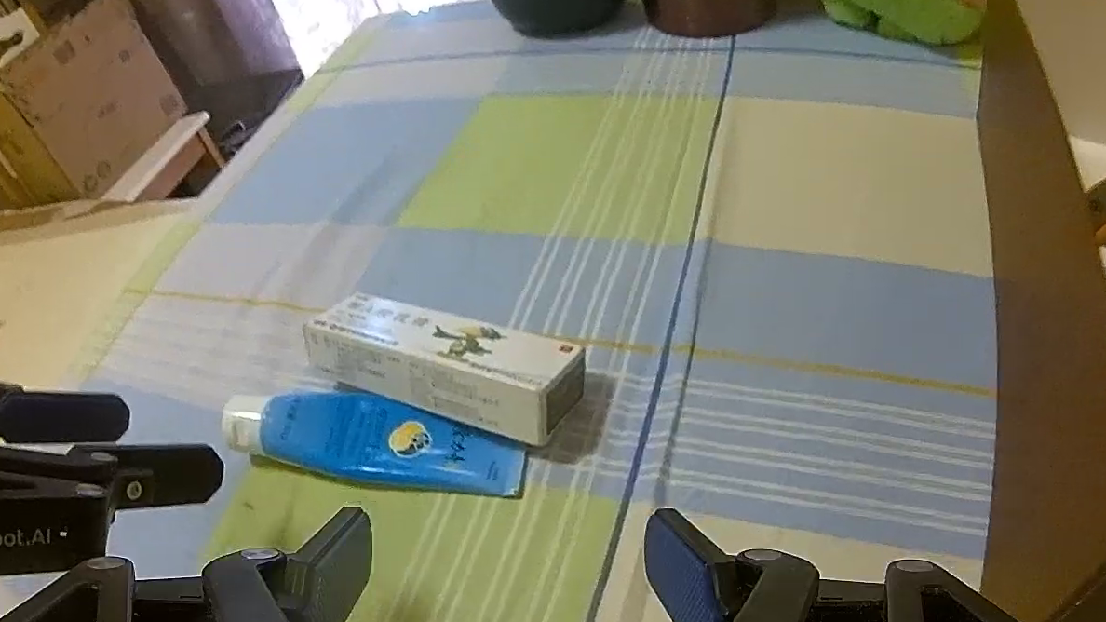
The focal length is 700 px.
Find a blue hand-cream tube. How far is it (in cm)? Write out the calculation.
Pixel: (352, 436)
Edges: (364, 484), (384, 397)
Span in pixels = √((384 - 364)² + (484 - 397)²) = 89 px
Physical span ≈ 4.0 cm
Depth = focal length · physical span / span in pixels = 700 · 4.0 / 89 = 31.5 cm
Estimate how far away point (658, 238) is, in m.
0.348
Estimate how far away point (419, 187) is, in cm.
43.3
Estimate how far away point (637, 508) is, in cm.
25.6
